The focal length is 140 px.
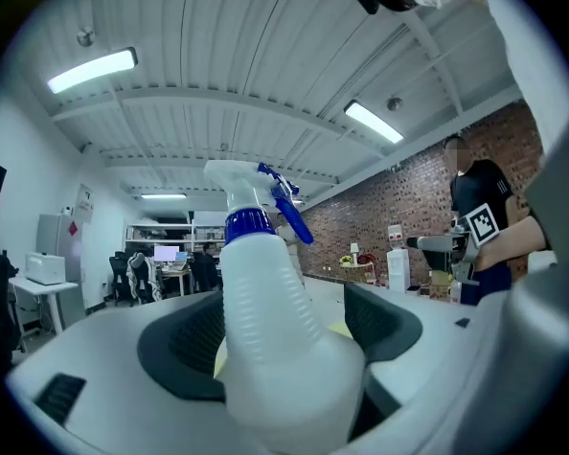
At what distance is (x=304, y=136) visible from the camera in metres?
2.20

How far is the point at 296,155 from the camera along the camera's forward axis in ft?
9.00

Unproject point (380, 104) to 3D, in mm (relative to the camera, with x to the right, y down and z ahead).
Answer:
(1399, -1750, 1438)

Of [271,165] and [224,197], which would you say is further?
[224,197]

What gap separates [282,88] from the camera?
1.31 m

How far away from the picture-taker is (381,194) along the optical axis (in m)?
2.72

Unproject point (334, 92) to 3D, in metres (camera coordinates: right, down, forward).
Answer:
(0.647, -1.717, 1.355)

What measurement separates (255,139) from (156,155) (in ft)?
6.45

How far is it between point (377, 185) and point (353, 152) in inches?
35.00

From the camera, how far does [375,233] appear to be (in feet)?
9.40

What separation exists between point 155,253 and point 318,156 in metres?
4.26

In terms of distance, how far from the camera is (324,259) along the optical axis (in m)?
4.36

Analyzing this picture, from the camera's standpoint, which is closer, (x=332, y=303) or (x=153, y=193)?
(x=332, y=303)

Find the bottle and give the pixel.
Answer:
[268, 311]

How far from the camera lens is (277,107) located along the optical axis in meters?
1.50

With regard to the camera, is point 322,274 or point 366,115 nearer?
point 366,115

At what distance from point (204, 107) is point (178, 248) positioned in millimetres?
2919

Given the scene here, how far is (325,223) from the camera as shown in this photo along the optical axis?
435.2cm
